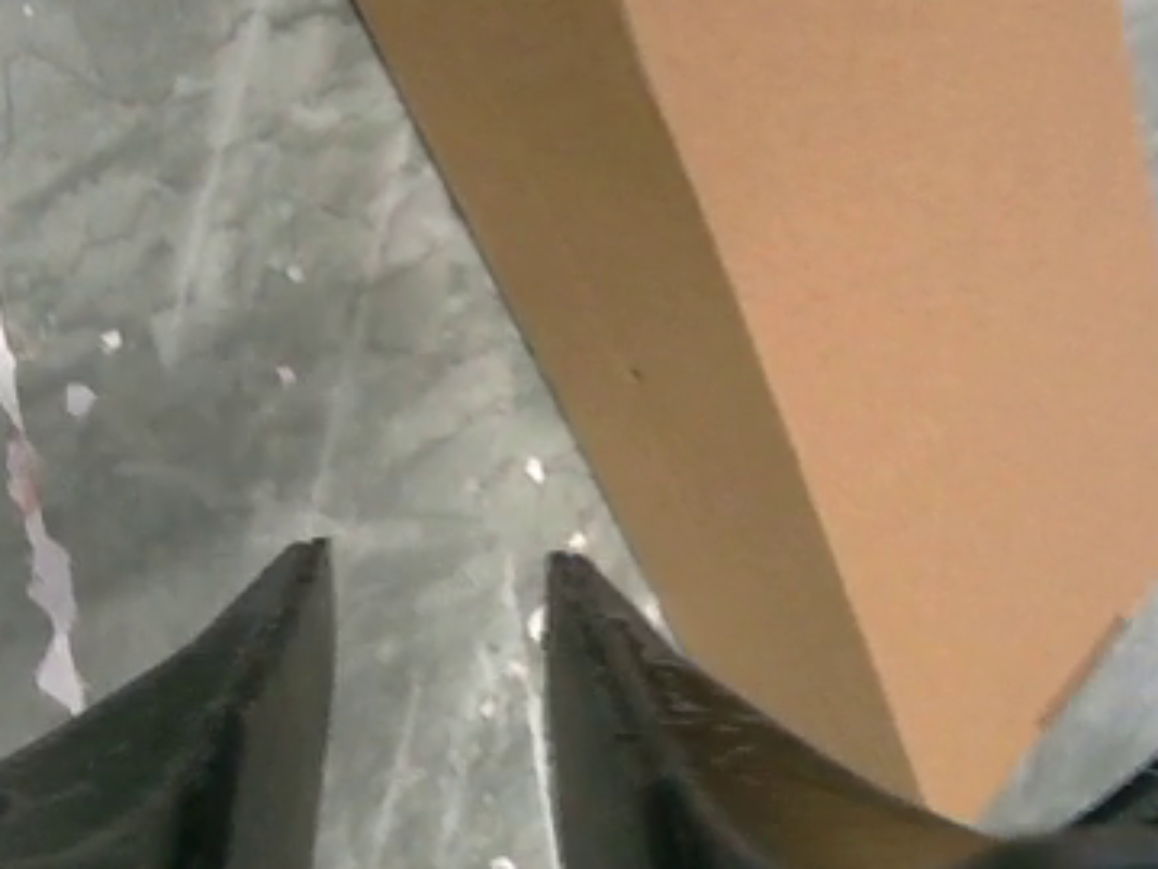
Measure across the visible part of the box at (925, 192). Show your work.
Physical size ≈ 10.5 cm
Opposite edges: (552, 383), (1131, 88)
Size in pixels = √((1131 − 552)² + (383 − 88)²) = 650 px
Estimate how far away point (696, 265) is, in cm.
16.3
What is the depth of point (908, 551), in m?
0.20
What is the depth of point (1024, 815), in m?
0.35
